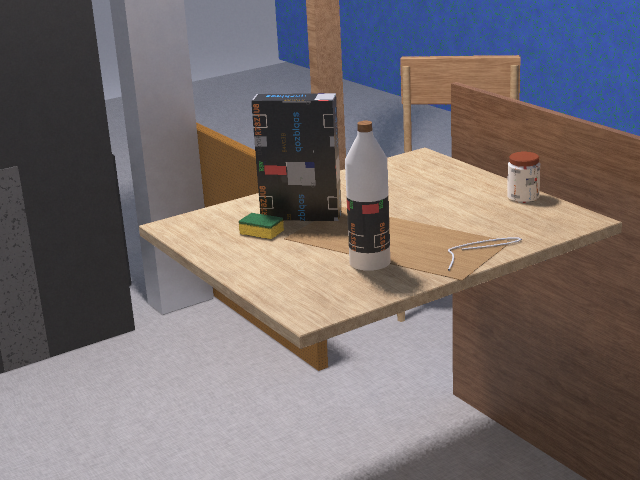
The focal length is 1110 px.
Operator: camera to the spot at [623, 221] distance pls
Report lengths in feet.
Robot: 8.7
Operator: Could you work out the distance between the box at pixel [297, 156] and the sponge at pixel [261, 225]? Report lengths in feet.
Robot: 0.6
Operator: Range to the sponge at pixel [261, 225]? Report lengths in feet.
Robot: 8.3
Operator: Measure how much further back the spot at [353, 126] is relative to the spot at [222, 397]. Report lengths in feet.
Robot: 8.4
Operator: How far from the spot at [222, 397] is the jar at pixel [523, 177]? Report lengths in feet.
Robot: 4.4
